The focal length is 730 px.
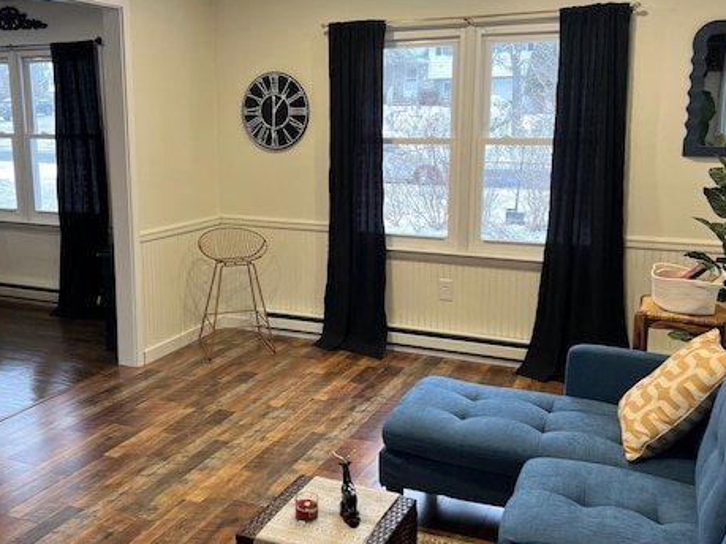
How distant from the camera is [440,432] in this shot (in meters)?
2.74

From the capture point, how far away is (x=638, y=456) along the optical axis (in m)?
2.52

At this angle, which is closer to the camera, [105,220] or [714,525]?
[714,525]

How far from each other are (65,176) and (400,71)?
2807 millimetres

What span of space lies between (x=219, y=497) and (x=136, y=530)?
0.38 metres

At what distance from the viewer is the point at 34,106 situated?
5.80 meters

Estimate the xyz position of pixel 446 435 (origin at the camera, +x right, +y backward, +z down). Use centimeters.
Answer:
(30, -273, 60)

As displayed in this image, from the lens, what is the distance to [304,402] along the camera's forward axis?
13.6 feet

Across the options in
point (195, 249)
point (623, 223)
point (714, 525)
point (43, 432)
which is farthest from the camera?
point (195, 249)

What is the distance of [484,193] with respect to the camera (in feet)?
15.4

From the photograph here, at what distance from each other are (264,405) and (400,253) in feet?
4.83

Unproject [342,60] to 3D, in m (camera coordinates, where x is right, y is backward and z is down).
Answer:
(-0.13, -4.72, -1.37)

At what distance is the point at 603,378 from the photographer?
303 cm

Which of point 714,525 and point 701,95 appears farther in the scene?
point 701,95

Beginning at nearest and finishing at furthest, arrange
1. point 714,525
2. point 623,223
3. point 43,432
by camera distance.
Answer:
1. point 714,525
2. point 43,432
3. point 623,223

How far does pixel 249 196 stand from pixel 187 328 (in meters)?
1.05

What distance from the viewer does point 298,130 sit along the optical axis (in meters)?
5.03

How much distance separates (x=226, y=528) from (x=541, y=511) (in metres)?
1.30

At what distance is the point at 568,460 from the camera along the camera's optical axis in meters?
2.49

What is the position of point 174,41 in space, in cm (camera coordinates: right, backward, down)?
(-124, -473, -152)

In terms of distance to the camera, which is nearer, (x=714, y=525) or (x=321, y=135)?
(x=714, y=525)

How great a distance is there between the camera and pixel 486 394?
3131mm

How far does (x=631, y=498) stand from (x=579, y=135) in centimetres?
254
